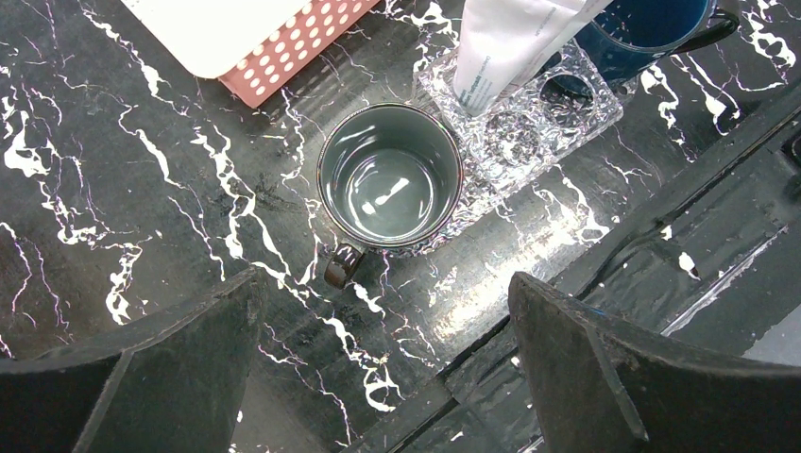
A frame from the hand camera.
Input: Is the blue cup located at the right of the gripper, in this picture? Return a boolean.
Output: True
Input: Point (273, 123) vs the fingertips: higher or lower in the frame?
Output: In the frame, point (273, 123) appears higher than the fingertips.
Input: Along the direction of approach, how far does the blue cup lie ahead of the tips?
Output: 252 mm or so.
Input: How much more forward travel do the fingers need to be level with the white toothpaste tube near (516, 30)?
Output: Around 117 mm to go.
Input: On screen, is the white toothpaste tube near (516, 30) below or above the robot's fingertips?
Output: In the photo, the white toothpaste tube near (516, 30) is above the robot's fingertips.
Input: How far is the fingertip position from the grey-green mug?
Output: approx 191 mm
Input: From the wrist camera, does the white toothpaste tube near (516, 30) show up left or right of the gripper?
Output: I'd say right.
